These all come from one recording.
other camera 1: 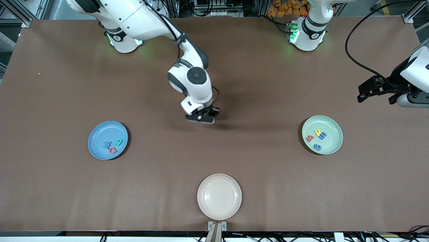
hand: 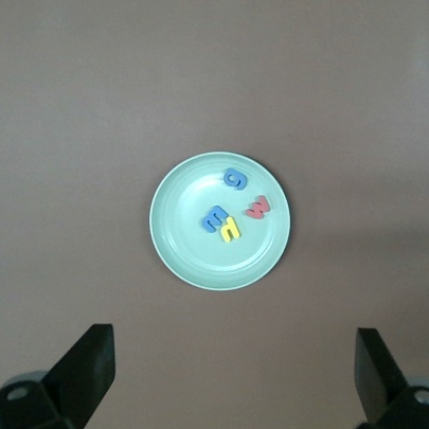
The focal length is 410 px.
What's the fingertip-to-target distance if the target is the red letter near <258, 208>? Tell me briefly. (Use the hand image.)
The red letter near <258, 208> is 43.8 cm away.
